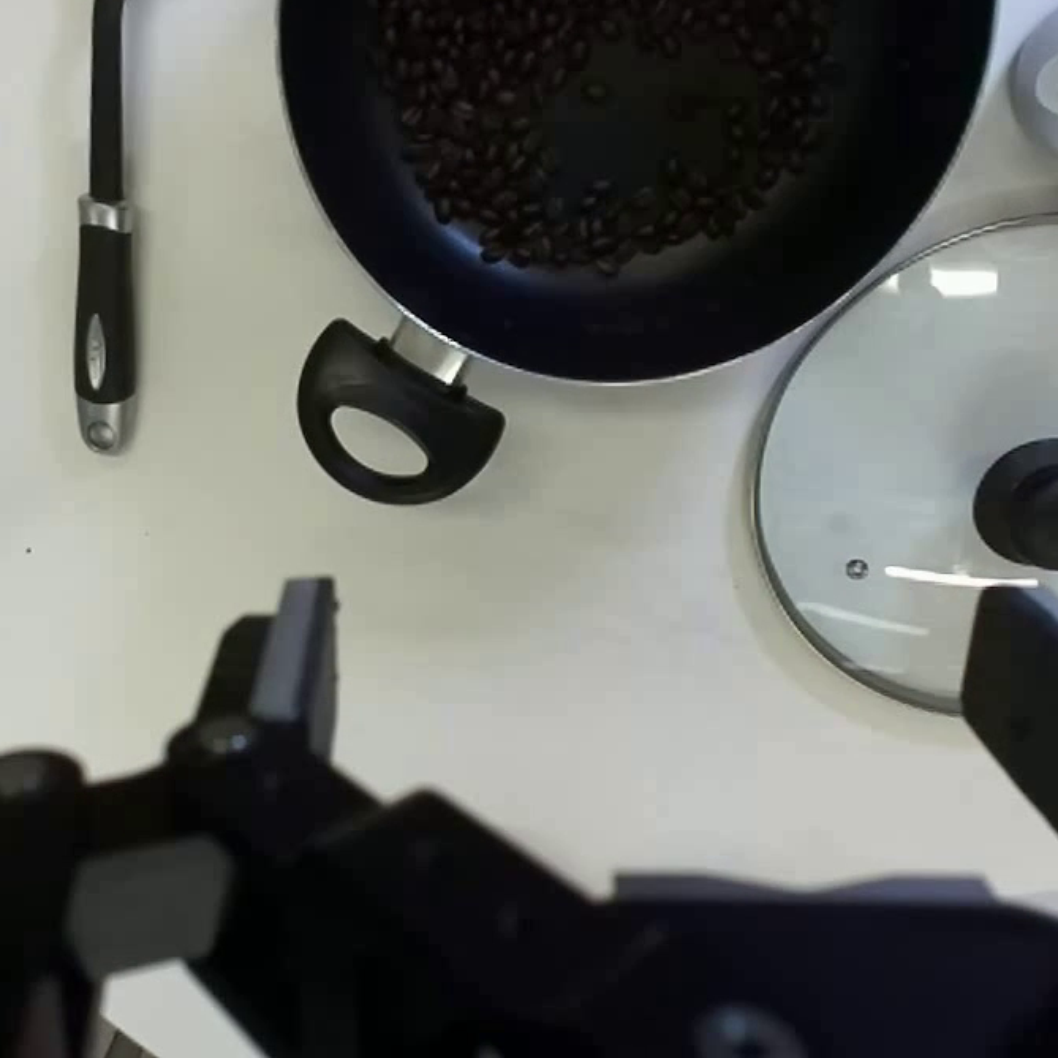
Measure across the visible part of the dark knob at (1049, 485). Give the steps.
Physical span ≈ 5.7 cm
Opposite edges: (1049, 440), (1049, 570)
Span in pixels = 570 - 440 = 130 px
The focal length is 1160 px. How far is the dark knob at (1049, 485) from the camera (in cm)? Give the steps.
Distance from the camera = focal length * physical span / span in pixels = 1160 * 5.7 / 130 = 50.9 cm
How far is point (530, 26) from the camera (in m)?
0.509
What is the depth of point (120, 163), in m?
0.537
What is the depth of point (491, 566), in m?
0.603
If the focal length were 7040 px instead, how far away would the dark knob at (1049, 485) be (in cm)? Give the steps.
Distance from the camera = focal length * physical span / span in pixels = 7040 * 5.7 / 130 = 308.7 cm
